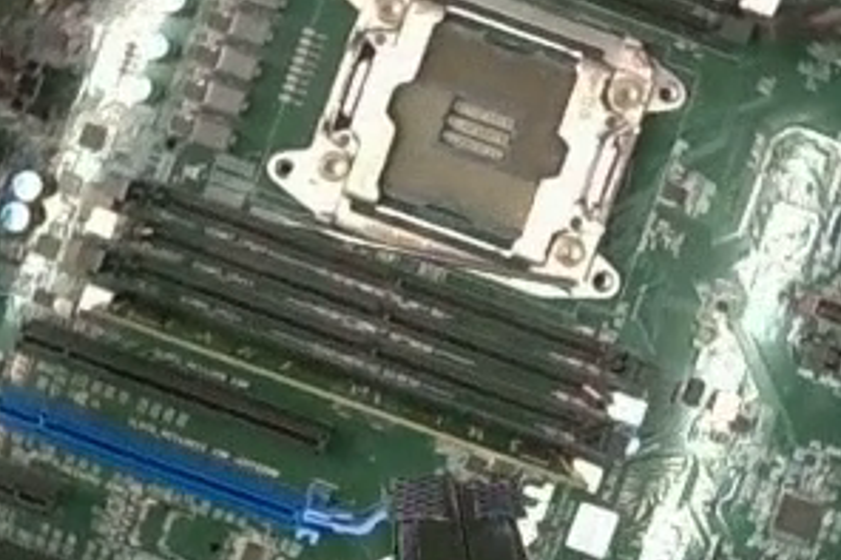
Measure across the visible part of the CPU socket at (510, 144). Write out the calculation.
True size ~ 8.4 cm
Endpoints: (333, 84), (621, 182)
Size in the image = sqrt((621 - 333)**2 + (182 - 84)**2) = 304 px
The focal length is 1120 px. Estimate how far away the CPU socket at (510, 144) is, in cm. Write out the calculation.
Depth = focal length * true size / size in the image = 1120 * 8.4 / 304 = 30.9 cm
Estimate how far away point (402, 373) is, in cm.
31.0
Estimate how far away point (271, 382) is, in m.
0.312
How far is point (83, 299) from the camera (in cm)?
29.0
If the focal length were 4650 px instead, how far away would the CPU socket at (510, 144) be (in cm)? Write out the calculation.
Depth = focal length * true size / size in the image = 4650 * 8.4 / 304 = 128.5 cm
